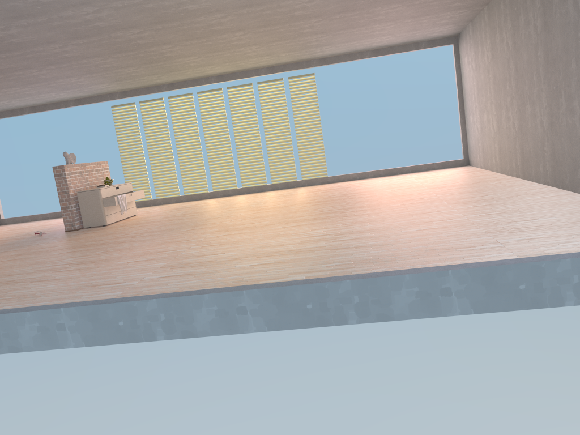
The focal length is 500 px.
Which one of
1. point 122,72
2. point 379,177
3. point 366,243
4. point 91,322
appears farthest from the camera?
point 379,177

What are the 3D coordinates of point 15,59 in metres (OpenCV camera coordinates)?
(-3.60, -2.08, 6.58)

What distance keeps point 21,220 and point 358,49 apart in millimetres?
8249

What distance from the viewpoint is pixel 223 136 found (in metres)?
10.5

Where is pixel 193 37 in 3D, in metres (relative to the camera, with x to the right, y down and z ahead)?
(-1.29, -2.42, 6.75)

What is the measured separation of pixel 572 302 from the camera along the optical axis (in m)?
2.43

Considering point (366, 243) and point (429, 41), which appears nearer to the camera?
point (366, 243)

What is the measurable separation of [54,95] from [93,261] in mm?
6243

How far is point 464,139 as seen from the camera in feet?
32.1

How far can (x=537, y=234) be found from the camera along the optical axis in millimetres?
3542

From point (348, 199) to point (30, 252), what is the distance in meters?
4.21

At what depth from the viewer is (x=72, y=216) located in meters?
8.01

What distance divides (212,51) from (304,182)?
3.44m

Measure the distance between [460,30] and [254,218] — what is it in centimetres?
552

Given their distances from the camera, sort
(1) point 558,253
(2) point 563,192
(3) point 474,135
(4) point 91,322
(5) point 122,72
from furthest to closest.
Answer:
(3) point 474,135, (5) point 122,72, (2) point 563,192, (1) point 558,253, (4) point 91,322

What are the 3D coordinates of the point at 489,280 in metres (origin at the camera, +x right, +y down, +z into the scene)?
(0.98, 0.31, 2.47)

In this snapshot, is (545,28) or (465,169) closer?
(545,28)

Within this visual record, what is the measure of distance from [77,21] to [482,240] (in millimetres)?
4627

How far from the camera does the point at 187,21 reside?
235 inches

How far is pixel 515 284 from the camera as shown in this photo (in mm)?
2452

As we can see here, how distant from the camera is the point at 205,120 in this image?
10.4 m

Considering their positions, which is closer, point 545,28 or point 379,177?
point 545,28

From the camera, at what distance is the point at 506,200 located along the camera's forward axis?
5133 millimetres
